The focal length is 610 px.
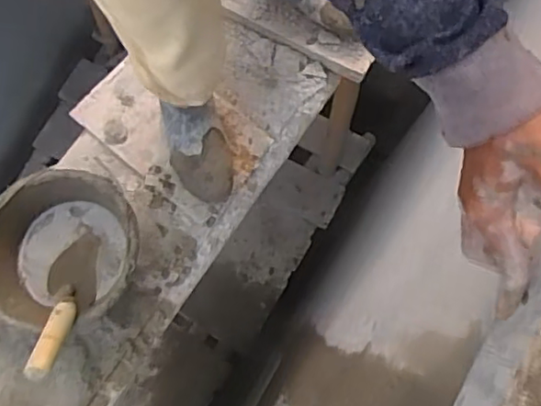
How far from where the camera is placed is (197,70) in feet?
2.180

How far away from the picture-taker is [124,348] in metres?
1.059

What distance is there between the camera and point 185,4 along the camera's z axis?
23.55 inches

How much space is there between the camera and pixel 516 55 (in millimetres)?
330

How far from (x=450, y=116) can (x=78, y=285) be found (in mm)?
763

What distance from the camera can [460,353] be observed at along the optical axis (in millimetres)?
550

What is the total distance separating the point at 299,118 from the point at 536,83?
84.5cm

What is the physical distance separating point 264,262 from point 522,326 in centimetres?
241.4

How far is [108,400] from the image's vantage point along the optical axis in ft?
3.471

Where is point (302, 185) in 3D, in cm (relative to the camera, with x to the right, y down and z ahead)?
(15.2, -9.0, 277.7)

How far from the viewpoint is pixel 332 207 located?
277.9cm

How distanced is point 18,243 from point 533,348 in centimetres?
85.4

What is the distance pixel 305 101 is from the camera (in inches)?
45.77

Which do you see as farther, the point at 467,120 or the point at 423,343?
the point at 423,343

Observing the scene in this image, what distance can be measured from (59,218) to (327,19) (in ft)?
1.912

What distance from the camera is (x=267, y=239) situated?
9.109 feet

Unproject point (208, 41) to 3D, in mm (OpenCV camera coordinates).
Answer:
(-67, -176, 651)

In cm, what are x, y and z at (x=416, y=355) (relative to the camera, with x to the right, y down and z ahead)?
(16.1, 16.3, 67.5)

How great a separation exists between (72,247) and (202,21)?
501mm
